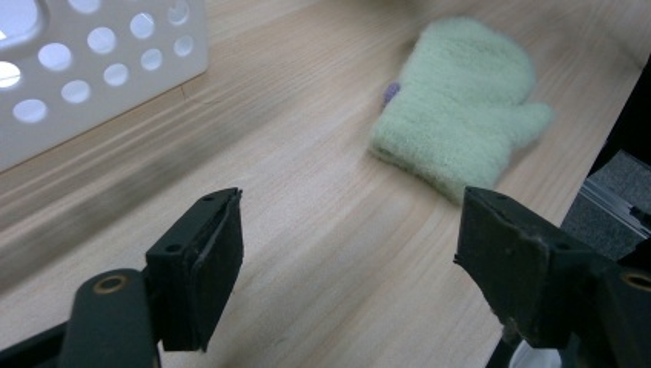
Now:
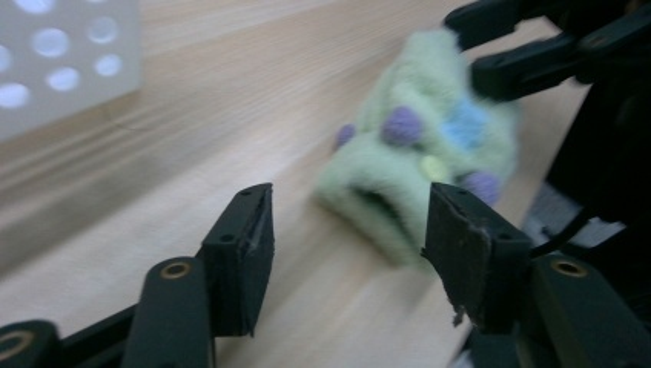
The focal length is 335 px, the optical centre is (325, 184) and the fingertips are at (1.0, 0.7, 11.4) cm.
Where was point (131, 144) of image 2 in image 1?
[205, 115]
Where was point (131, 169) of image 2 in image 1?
[207, 134]
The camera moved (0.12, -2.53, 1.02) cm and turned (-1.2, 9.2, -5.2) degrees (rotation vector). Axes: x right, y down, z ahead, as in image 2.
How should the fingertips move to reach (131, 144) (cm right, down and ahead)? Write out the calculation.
In image 1: (205, 115)
Lens distortion: small
With the camera's turn undone = (205, 115) rotated by (1.2, -9.2, 5.2) degrees = (147, 88)
Shift in y = 88 - 144 = -56 px
Pixels from centre = 88 - 184 = -96 px
Depth = (focal length * move down - pixels from centre * move ahead) / shift = (335 * (-2.53) - (-96) * 1.02) / (-56) = (-847.55 - (-97.92)) / (-56) = -749.63 / (-56) = 13.4 cm
Right of the camera = (x - centre x) * depth / focal length = (131 - 325) * 13.4 / 335 = -7.8 cm
Down from the camera = (y - centre y) * depth / focal length = (144 - 184) * 13.4 / 335 = -1.6 cm
From the fingertips = (right, down, depth) - fingertips = (-7.8, -1.6, 13.4) - (1.0, 0.7, 11.4) = (-8.8, -2.3, 2.0) cm
Would closing now pinch that exact spot? no
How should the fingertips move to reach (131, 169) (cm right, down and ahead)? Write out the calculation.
In image 1: (207, 134)
Lens distortion: small
With the camera's turn undone = (207, 134) rotated by (1.2, -9.2, 5.2) degrees = (148, 109)
Shift in y = 109 - 169 = -60 px
Pixels from centre = 109 - 184 = -75 px
Depth = (focal length * move down - pixels from centre * move ahead) / shift = (335 * (-2.53) - (-75) * 1.02) / (-60) = (-847.55 - (-76.5)) / (-60) = -771.05 / (-60) = 12.9 cm
Right of the camera = (x - centre x) * depth / focal length = (131 - 325) * 12.9 / 335 = -7.5 cm
Down from the camera = (y - centre y) * depth / focal length = (169 - 184) * 12.9 / 335 = -0.6 cm
From the fingertips = (right, down, depth) - fingertips = (-7.5, -0.6, 12.9) - (1.0, 0.7, 11.4) = (-8.5, -1.3, 1.5) cm
Would closing now pinch that exact spot? no
